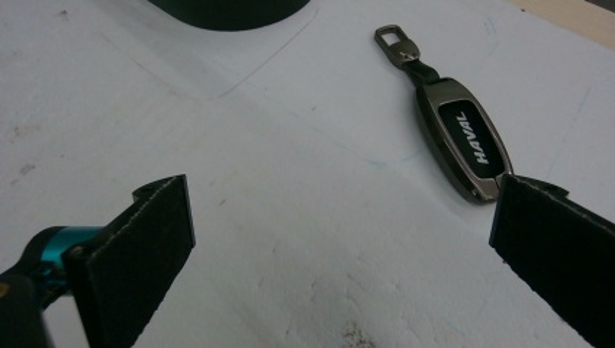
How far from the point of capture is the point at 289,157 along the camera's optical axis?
200mm

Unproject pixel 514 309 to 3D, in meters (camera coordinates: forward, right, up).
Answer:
(0.163, 0.108, -0.070)

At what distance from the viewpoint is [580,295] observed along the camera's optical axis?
0.07 m

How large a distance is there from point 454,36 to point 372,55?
7.1cm

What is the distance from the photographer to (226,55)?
237 millimetres

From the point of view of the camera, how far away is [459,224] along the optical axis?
182 mm

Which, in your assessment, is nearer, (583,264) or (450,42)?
(583,264)

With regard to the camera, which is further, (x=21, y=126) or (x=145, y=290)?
(x=21, y=126)

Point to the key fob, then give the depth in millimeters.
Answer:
(460, 135), 189 millimeters

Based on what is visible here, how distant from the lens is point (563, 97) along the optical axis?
0.22m

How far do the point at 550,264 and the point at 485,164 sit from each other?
0.387ft

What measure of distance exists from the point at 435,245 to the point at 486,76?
0.14 m

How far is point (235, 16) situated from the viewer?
0.24m

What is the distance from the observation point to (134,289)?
0.218 feet

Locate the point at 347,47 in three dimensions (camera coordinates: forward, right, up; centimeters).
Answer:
(24.1, 3.2, 9.8)

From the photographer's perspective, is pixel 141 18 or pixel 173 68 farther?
pixel 141 18

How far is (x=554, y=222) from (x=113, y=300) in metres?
0.10

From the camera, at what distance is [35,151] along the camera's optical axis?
0.660ft
